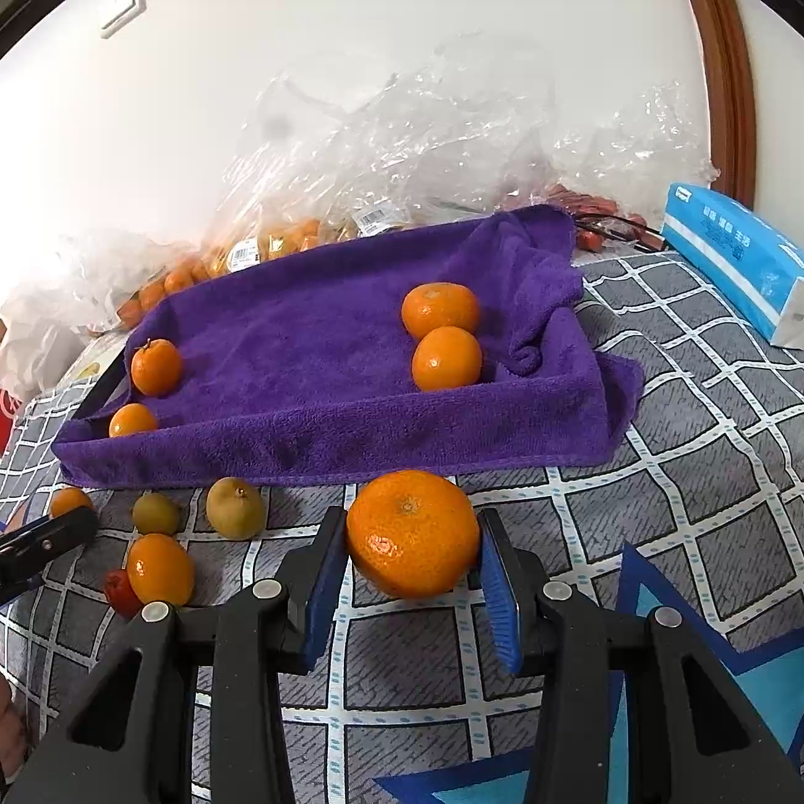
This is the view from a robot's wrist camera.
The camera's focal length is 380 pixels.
Input: If a pan meant to centre the blue tissue pack went the wrong way, which edge of the view would the blue tissue pack drift toward, left or right?
Output: right
Input: Looking from the bottom of the picture upward, is the mandarin at <413, 534> seen earlier than the blue tissue pack?
Output: yes
Input: Suppose a sound pulse were emitted from the camera. Which would it hit sooner, the blue tissue pack or the mandarin at <413, 534>?
Output: the mandarin
Input: Trimming the image upward from its lower edge, which of the mandarin at <413, 534> or the blue tissue pack is the last to be trimmed off?
Output: the blue tissue pack
Input: Does reaching the mandarin at <413, 534> with the camera take a longer move than reaching the blue tissue pack?
Output: no
Input: If I put my fingers on the right side of the mandarin at <413, 534>, from the camera's view, are they between the mandarin at <413, 534> and the blue tissue pack?
Output: yes
